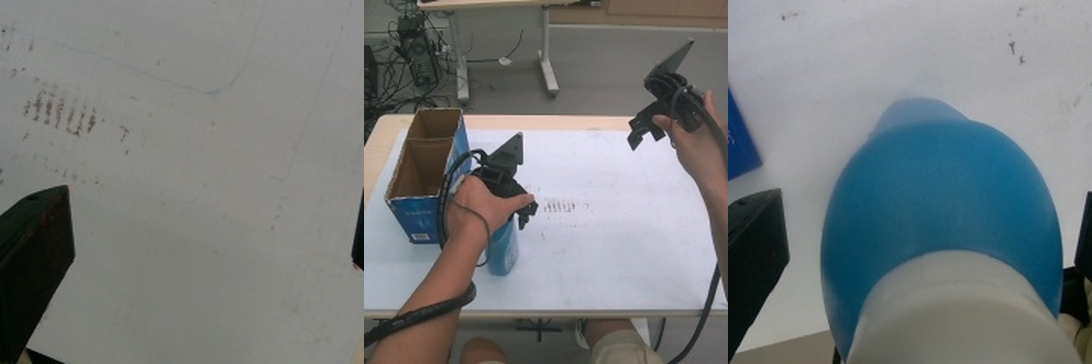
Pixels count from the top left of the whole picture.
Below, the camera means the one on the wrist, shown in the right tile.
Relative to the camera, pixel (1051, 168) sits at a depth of 227 mm.
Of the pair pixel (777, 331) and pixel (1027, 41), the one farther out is pixel (777, 331).
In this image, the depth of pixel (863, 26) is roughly 202 mm.
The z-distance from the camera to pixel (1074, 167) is 227 mm.
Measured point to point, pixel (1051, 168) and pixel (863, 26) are 154 mm apart.
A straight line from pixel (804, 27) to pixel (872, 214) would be 180 mm long.
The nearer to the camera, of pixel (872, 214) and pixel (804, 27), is pixel (872, 214).
